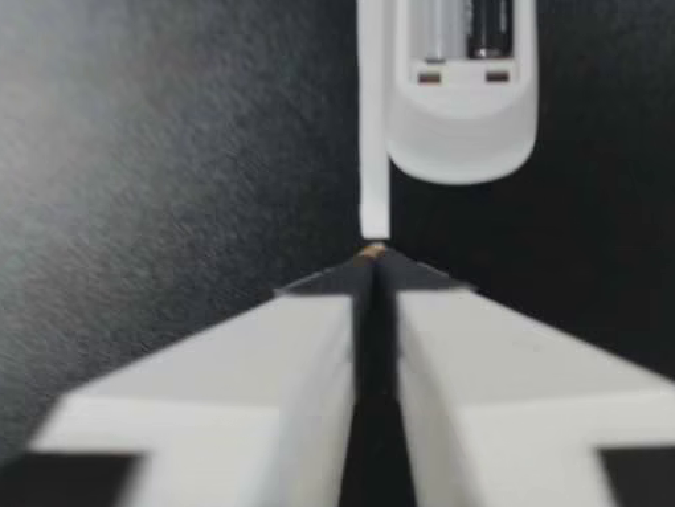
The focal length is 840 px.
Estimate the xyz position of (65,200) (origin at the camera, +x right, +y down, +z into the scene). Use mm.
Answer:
(-87, -17, 274)

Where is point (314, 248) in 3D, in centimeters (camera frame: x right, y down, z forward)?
(-0.7, -0.2, 27.1)

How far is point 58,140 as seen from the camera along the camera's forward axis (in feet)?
0.899

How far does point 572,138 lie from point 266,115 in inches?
3.83

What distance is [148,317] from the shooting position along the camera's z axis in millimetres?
274

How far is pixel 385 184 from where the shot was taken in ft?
0.885

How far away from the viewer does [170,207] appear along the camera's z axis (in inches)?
10.74

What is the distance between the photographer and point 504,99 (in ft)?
0.797

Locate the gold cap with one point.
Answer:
(371,253)

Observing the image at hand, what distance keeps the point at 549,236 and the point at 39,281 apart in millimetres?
165

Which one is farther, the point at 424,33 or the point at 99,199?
the point at 99,199

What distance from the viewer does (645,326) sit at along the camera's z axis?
26.6 centimetres

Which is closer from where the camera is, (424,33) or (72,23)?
(424,33)

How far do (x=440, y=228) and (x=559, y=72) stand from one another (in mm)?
62

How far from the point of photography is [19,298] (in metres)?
0.276

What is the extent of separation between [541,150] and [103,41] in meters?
0.144

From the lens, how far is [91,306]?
0.902ft
